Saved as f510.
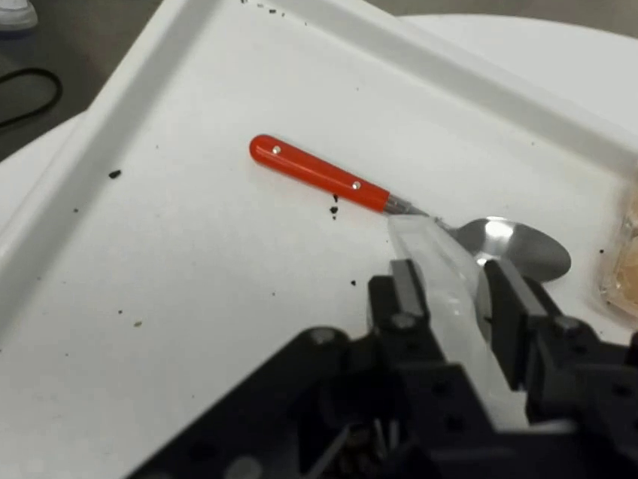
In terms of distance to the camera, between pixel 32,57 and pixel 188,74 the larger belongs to pixel 32,57.
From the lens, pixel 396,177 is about 0.329 metres away.
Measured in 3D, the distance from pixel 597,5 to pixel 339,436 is 1.451 metres.
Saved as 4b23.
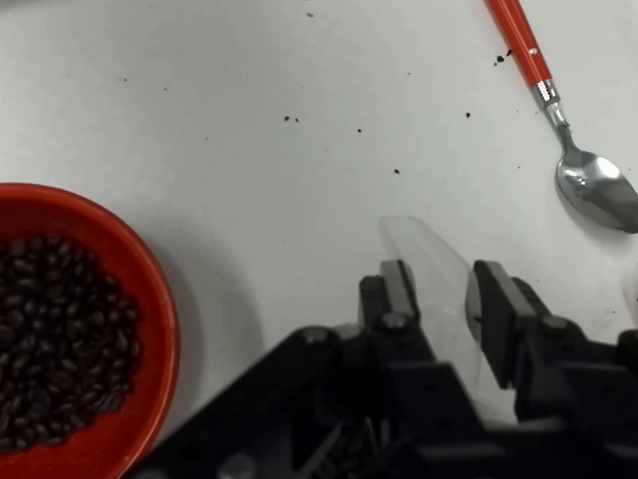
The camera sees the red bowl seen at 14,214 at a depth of 0.283 metres.
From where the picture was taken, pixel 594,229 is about 0.331 metres away.
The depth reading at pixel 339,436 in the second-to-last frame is 0.122 metres.
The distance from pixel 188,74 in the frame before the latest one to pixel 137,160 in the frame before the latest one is 0.060 metres.
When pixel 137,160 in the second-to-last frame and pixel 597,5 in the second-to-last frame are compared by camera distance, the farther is pixel 597,5 in the second-to-last frame.
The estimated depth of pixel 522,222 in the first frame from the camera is 0.329 metres.
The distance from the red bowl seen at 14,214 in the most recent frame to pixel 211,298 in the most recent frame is 0.111 metres.
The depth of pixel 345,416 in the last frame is 0.122 metres.
